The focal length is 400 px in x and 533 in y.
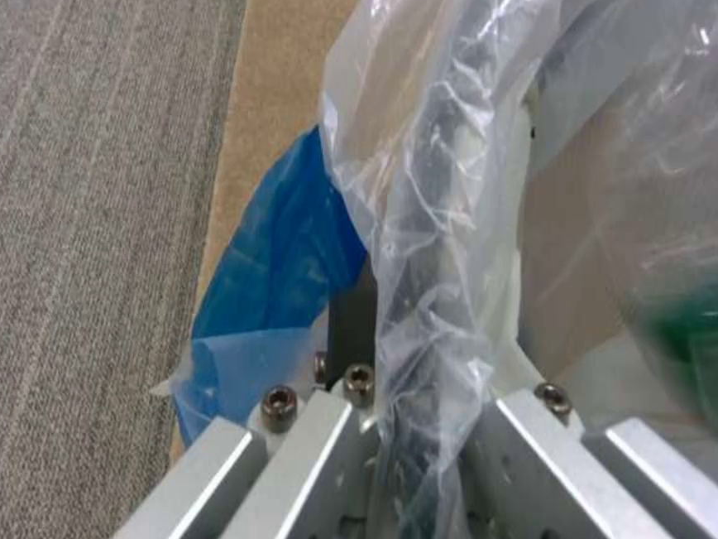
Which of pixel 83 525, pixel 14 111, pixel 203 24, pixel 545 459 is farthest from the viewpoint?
pixel 203 24

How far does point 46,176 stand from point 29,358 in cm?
17.3

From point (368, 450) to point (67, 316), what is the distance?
1.494 ft

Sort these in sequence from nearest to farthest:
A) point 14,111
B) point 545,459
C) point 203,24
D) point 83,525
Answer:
point 545,459 < point 83,525 < point 14,111 < point 203,24

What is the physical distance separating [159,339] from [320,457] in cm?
41.2

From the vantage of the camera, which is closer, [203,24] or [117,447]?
[117,447]

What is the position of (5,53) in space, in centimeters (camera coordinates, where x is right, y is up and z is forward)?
(-47.2, 21.6, 52.5)

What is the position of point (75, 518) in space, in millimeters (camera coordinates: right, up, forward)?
(-262, -173, 358)

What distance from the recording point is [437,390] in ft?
0.297

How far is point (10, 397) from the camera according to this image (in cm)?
38.4

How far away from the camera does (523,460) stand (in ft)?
0.256

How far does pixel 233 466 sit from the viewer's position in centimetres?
7.5

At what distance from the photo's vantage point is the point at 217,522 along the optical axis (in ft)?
0.231

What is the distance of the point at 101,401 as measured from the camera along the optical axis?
1.303 ft

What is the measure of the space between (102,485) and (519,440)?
0.423 metres

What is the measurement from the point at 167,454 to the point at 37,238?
0.812 feet

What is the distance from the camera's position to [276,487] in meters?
0.069

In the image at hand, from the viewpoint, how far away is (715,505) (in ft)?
0.215

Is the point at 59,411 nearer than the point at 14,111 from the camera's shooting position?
Yes

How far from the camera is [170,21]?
23.23 inches

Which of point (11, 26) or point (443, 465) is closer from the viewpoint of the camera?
point (443, 465)

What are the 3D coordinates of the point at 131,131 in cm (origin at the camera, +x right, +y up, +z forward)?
(-29.5, 13.4, 51.4)

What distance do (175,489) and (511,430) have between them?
6.4 cm
